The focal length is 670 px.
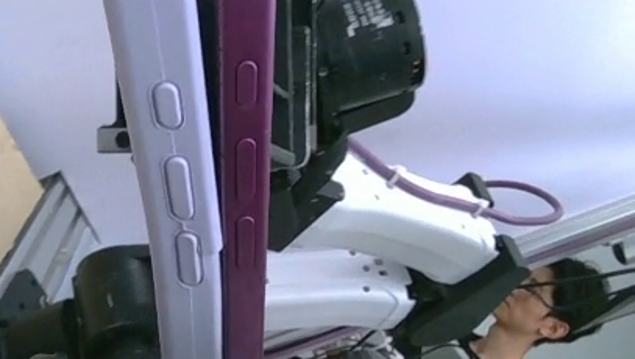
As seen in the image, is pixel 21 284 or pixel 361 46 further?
pixel 21 284

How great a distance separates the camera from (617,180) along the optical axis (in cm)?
82.3

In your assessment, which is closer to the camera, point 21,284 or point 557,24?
point 21,284

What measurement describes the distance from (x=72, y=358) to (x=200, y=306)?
0.387 metres

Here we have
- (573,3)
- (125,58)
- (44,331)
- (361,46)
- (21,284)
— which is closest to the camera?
(125,58)

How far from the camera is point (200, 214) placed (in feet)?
0.369

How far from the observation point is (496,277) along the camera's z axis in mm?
507

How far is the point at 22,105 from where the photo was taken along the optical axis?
0.703 meters

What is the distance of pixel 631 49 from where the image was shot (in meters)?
0.758

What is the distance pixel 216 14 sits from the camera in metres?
0.101

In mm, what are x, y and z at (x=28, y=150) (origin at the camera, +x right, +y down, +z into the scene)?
(-324, -33, 726)

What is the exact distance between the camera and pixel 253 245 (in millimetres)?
122

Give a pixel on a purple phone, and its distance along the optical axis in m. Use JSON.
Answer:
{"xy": [248, 152], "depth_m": 0.112}

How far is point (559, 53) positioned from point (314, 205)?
1.524 ft

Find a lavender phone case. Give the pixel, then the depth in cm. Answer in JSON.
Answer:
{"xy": [170, 183], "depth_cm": 10.8}

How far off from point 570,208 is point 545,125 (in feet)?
0.379

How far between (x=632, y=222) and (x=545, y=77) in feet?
0.694

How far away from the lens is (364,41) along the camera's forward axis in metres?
0.319

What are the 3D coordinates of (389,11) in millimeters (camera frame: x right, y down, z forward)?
(31, -76, 322)
